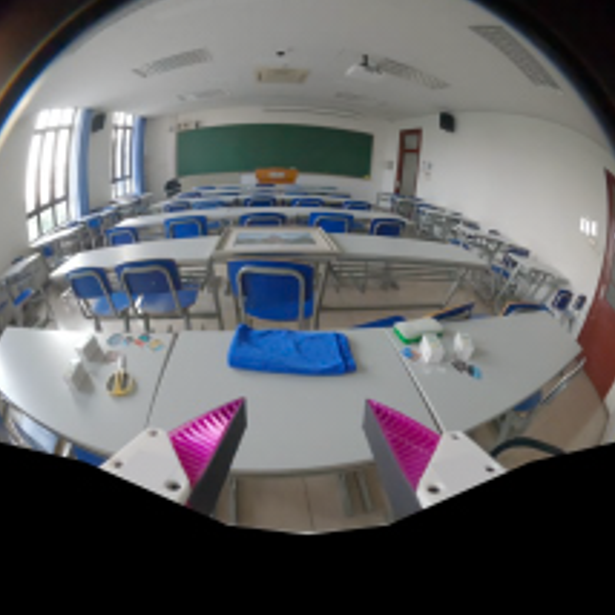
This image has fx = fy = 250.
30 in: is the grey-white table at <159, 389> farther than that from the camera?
Nope

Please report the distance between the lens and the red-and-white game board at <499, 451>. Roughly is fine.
Can't see any red-and-white game board

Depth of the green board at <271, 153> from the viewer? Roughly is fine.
About 228 in

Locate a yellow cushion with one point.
Not found

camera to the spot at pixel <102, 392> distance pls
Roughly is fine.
About 16 in

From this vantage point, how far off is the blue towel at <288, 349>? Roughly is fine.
About 24 in

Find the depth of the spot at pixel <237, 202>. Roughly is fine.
About 110 in

